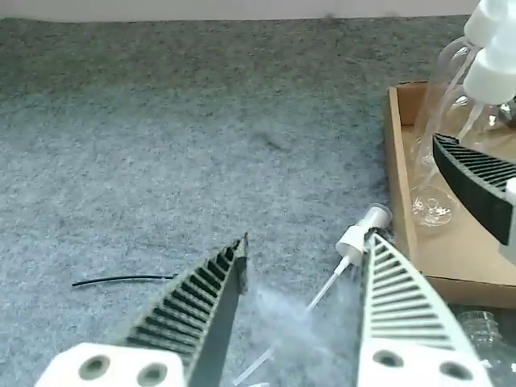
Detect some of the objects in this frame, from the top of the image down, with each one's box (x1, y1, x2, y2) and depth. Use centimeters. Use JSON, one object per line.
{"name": "clear plastic bottle", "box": [410, 0, 508, 160], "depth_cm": 21.5}
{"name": "white spray nozzle", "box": [464, 0, 508, 48], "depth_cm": 18.9}
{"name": "clear plastic bottle", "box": [412, 13, 516, 227], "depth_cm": 18.9}
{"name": "white spray nozzle", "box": [464, 13, 516, 105], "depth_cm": 16.5}
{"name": "cardboard box", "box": [385, 82, 516, 309], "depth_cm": 23.6}
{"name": "white spray nozzle", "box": [335, 204, 393, 266], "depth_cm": 23.2}
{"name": "clear plastic bottle", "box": [458, 311, 516, 387], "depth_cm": 18.4}

